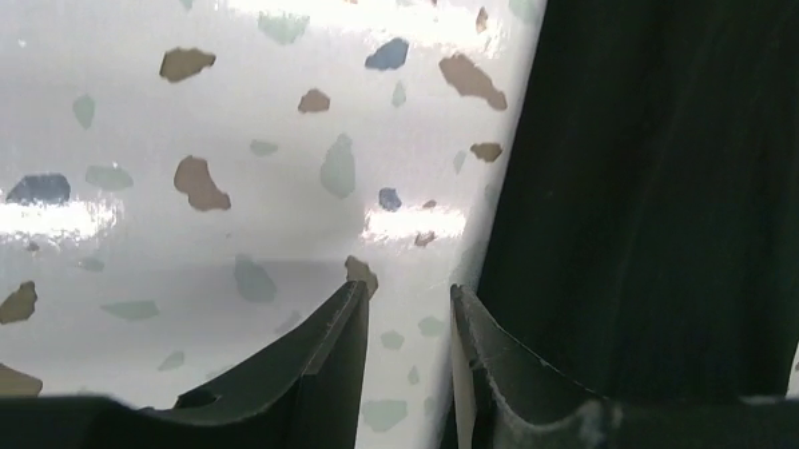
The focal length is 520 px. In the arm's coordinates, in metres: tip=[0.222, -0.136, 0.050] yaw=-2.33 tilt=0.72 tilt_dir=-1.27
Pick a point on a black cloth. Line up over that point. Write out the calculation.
Black cloth: at (682, 177)
Spot straight below the gripper: (365, 251)
Offset right in the image ≈ 0.146 m
Offset up in the image ≈ 0.019 m
Image right, in the arm's axes = (cos(yaw), sin(yaw)) = (cos(-2.33), sin(-2.33)) = (-0.688, -0.725)
Image up, in the arm's axes = (-sin(yaw), cos(yaw)) = (0.725, -0.688)
Move = offset right · image right + offset up · image up = 0.146 · (-0.688, -0.725) + 0.019 · (0.725, -0.688) = (-0.087, -0.119) m
Goal = tip + move = (0.222, -0.136) + (-0.087, -0.119) = (0.135, -0.255) m
Distance to move = √((-0.087)² + (-0.119)²) = 0.147 m
Lined up before the move (within 0.02 m)? 0.147 ≥ 0.02, so no
